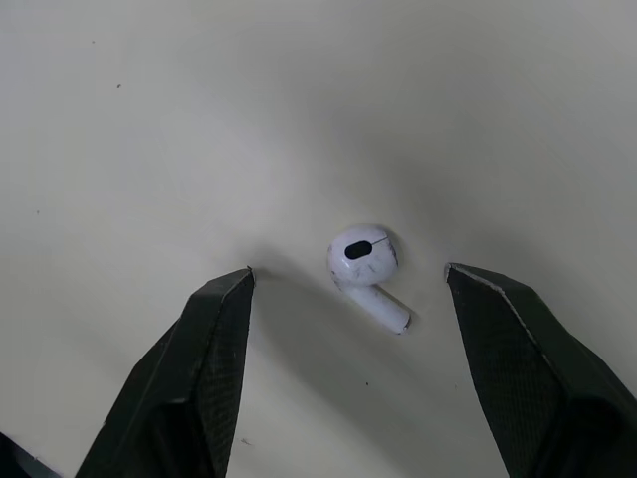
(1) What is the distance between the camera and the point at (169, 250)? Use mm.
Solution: Close to 107 mm.
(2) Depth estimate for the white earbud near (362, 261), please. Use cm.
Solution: Maybe 10 cm.
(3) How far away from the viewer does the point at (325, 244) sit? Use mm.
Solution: About 103 mm from the camera.
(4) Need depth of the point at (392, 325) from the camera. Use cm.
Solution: It's about 10 cm away.
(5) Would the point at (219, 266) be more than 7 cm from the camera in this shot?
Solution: yes
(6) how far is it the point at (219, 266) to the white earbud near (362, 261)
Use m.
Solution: Approximately 0.04 m.
